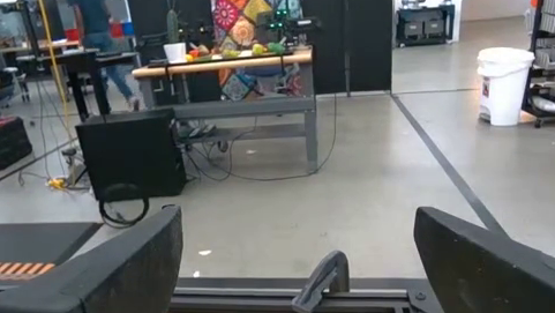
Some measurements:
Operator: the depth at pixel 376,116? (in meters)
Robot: 3.896 meters
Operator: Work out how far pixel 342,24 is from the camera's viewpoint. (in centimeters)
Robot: 404.8 centimeters
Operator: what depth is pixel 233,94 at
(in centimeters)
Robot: 291.9 centimeters
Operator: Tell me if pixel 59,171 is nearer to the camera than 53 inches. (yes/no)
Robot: no
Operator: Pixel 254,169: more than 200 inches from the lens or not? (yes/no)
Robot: no
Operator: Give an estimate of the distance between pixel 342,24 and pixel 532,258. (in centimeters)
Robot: 428.0 centimeters
